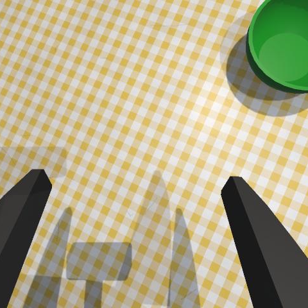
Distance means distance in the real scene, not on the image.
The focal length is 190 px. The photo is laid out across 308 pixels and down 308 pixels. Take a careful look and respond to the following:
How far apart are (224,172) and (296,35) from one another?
0.483 feet

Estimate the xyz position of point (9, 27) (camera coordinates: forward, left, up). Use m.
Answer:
(0.217, 0.169, 0.148)

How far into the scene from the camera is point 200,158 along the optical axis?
19.2cm

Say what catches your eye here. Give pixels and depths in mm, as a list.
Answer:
- bowl (299, 44): 193 mm

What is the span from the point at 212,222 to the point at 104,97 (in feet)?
0.540

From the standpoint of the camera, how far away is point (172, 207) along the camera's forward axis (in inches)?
7.43

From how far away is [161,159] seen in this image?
0.193 m

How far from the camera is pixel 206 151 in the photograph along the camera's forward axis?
0.630 feet

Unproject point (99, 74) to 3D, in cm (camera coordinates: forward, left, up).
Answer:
(20.5, 5.8, 8.5)

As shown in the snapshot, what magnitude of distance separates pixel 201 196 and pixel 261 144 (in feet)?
0.243

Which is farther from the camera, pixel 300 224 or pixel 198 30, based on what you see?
pixel 198 30

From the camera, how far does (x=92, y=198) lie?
193mm

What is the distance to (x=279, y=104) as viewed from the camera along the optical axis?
0.193 m

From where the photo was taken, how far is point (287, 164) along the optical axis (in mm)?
187

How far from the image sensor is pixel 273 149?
7.44 inches

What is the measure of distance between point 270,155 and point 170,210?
10.6 cm
